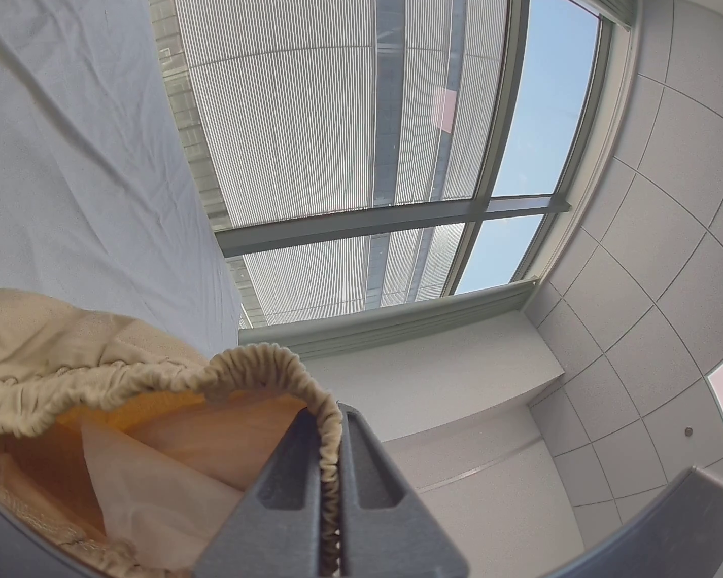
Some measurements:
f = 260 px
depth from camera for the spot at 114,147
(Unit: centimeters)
Its depth is about 39.3 cm.
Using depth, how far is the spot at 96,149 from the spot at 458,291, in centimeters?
Estimated: 241.1 cm.
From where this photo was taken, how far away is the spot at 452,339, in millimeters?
Looks like 2358 mm.
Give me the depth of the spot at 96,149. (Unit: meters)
Roughly 0.327 m.
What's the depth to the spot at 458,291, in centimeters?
226.7 cm.
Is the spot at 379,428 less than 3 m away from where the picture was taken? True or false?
True.
